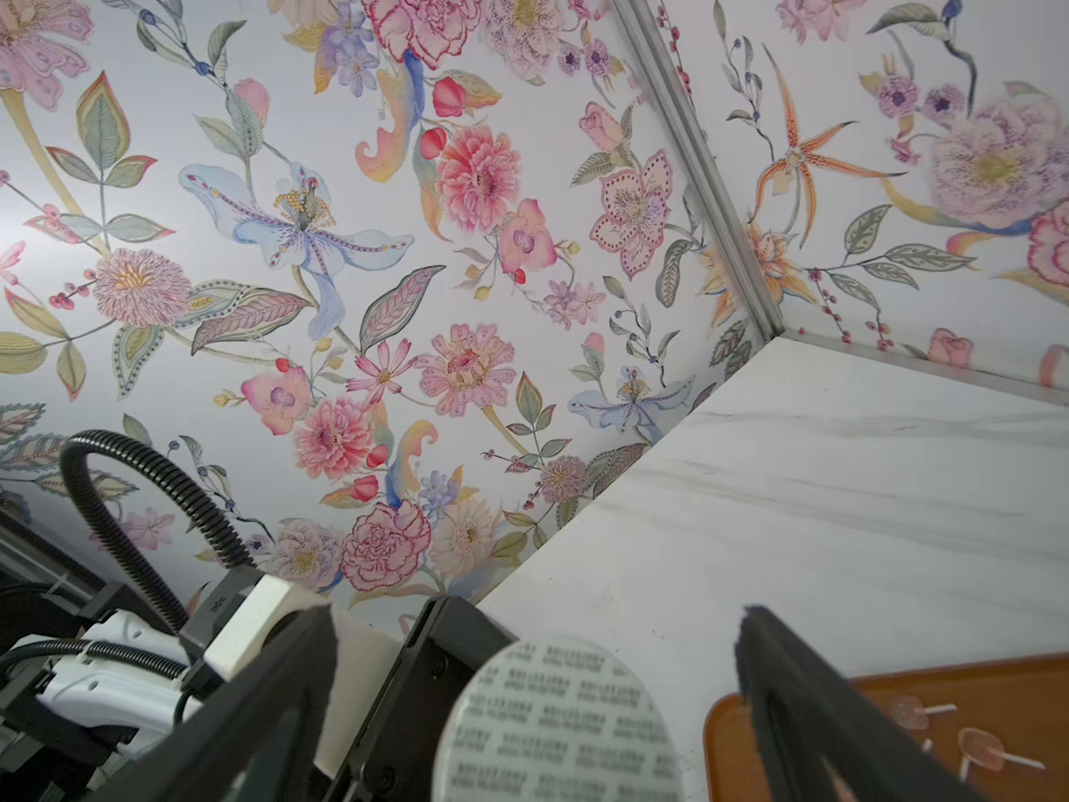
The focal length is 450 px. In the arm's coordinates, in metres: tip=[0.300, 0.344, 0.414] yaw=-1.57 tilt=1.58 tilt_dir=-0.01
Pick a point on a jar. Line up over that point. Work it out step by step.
Jar: pixel (554, 724)
Going straight down, the gripper lands at: (558, 661)
Offset right in the image ~ -0.003 m
Offset up in the image ~ -0.009 m
Image right, in the arm's axes = (cos(yaw), sin(yaw)) = (cos(-1.57), sin(-1.57)) = (0.001, -1.000)
Image up, in the arm's axes = (-sin(yaw), cos(yaw)) = (1.000, 0.001)
Move = offset right * image right + offset up * image up = -0.003 * (0.001, -1.000) + (-0.009) * (1.000, 0.001) = (-0.009, 0.003) m
Target = tip + move = (0.300, 0.344) + (-0.009, 0.003) = (0.291, 0.347) m
Distance to move = sqrt((-0.009)**2 + 0.003**2) = 0.009 m
Lined up to begin with (within 0.02 m)? 0.009 < 0.02, so yes
